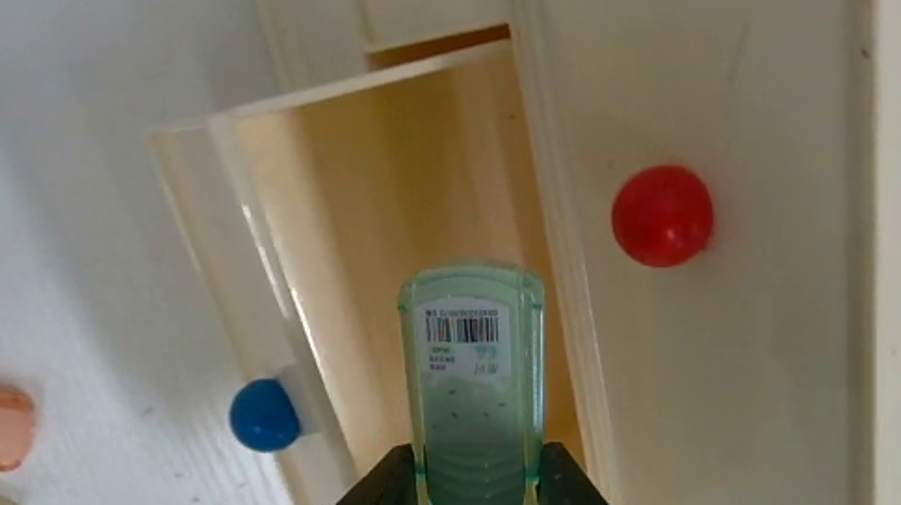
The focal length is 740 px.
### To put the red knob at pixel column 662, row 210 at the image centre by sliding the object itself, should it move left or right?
left

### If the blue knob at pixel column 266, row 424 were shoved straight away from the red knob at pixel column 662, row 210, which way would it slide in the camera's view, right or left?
left

